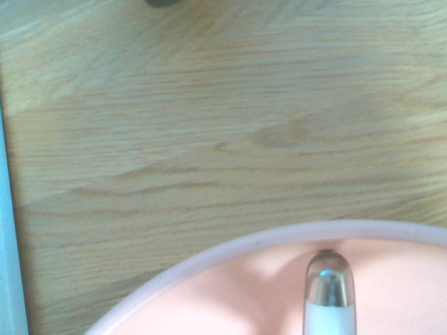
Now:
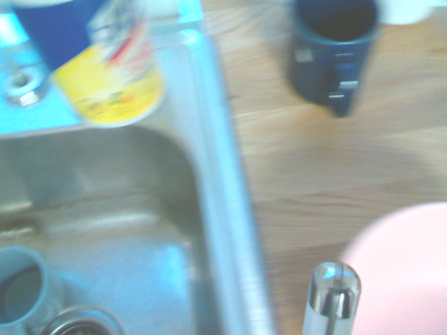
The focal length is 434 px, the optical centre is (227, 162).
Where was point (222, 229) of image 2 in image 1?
out of view
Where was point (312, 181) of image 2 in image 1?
[134, 145]
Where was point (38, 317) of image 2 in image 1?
out of view
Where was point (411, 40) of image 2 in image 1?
out of view
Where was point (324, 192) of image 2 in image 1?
[155, 166]
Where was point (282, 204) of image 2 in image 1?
[77, 200]
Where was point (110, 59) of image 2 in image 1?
out of view
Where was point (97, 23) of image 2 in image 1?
out of view
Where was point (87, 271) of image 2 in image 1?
out of view
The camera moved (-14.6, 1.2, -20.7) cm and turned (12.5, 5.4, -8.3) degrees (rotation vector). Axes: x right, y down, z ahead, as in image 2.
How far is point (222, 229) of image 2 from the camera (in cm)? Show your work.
Same point in image 1: out of view, so can't triangulate
Depth by eye ≈ 38.5 cm
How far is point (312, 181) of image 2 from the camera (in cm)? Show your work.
Same point in image 1: (134, 145)
Lens distortion: small
Corrected for the turn = (134, 145) rotated by (-12.5, -5.4, 8.3) degrees = (85, 224)
Shift in x = 85 - 312 = -227 px
Pixels from centre = 85 - 227 = -142 px
Depth = (focal length * move right - pixels from centre * move ahead) / shift = (434 * (-14.6) - (-142) * (-20.7)) / (-227) = (-6336.4 - 2939.4) / (-227) = -9275.8 / (-227) = 40.9 cm
